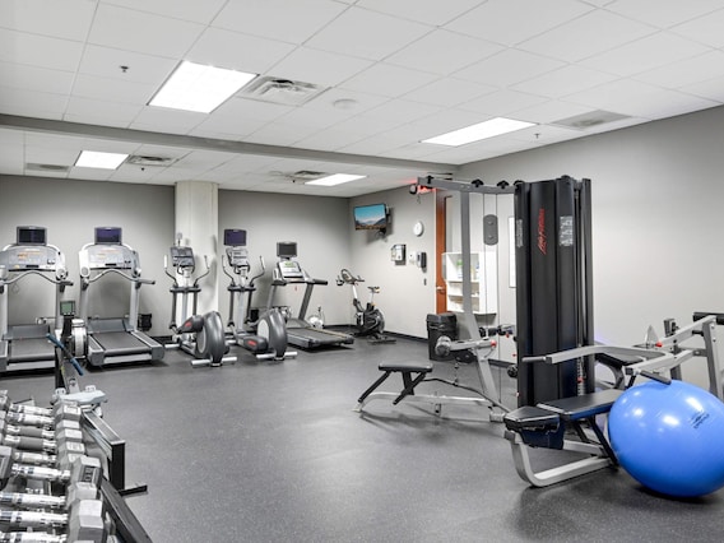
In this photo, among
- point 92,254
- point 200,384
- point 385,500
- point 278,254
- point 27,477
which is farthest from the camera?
point 278,254

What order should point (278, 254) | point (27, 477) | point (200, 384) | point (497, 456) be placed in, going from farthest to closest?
point (278, 254)
point (200, 384)
point (497, 456)
point (27, 477)

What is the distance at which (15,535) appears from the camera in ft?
5.92

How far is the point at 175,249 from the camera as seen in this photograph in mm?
7953

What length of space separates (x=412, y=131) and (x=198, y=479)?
13.2 feet

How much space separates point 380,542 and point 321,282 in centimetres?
625

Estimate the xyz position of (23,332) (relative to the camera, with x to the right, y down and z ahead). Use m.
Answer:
(-4.80, 0.86, 7.35)

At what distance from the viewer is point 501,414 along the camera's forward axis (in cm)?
454

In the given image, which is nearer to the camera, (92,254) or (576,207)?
(576,207)

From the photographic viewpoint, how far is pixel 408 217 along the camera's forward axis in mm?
9147

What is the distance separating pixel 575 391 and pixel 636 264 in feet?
6.71

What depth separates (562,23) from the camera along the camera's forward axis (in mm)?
3166

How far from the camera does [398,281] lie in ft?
30.7

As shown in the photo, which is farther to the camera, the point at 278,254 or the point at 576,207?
the point at 278,254

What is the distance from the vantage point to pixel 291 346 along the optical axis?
8554mm

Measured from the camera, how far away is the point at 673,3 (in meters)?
2.95

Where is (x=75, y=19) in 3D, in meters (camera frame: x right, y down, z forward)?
(-1.65, -1.45, 3.01)

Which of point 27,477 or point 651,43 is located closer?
point 27,477

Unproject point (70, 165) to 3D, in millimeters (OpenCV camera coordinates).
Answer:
(-3953, -1443, 7062)

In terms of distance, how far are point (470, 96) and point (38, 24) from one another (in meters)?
3.19

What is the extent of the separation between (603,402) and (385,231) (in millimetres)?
6589

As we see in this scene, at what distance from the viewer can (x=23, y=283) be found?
7.87 meters

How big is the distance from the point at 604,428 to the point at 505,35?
304cm
